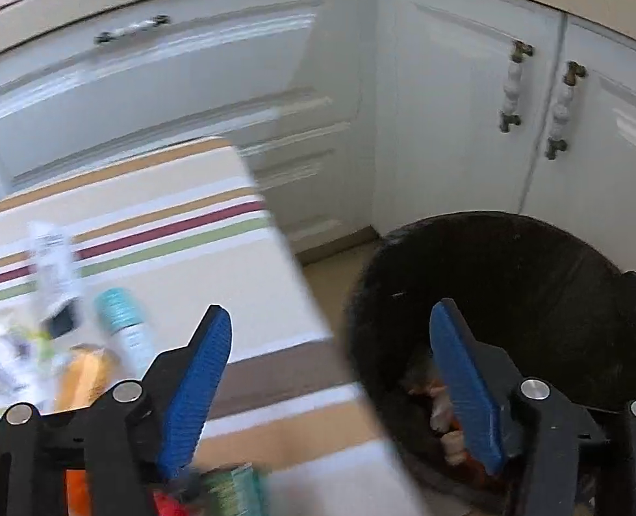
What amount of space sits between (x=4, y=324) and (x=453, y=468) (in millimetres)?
390

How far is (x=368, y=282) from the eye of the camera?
31.4cm

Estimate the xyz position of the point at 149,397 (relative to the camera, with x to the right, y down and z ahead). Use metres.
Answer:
(-0.037, 0.031, 0.078)

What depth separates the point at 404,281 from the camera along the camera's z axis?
357 mm

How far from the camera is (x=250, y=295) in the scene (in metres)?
0.22

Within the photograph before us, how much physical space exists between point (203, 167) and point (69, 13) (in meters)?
0.38

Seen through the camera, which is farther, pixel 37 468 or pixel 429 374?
pixel 429 374

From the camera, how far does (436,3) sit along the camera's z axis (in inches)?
18.11

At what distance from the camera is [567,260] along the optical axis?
330 mm

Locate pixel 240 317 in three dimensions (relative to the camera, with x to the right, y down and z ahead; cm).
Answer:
(-4.2, 3.2, 21.2)

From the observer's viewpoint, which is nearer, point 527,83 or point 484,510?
point 484,510

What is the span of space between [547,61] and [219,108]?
0.51m

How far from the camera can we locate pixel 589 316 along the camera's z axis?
315 mm

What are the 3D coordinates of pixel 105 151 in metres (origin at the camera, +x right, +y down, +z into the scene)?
(-0.363, -0.171, 0.592)

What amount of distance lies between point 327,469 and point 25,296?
230mm

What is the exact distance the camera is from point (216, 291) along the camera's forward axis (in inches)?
8.85

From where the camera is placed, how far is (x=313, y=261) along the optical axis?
99.6 centimetres

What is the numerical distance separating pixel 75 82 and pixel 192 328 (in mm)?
517

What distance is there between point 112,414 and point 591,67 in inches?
17.60

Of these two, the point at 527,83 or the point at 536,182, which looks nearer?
the point at 527,83

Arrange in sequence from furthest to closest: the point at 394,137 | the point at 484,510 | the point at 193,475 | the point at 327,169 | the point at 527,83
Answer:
the point at 327,169 > the point at 394,137 > the point at 527,83 > the point at 484,510 > the point at 193,475

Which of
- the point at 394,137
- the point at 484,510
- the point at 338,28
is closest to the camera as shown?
the point at 484,510

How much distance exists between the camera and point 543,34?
1.082 ft
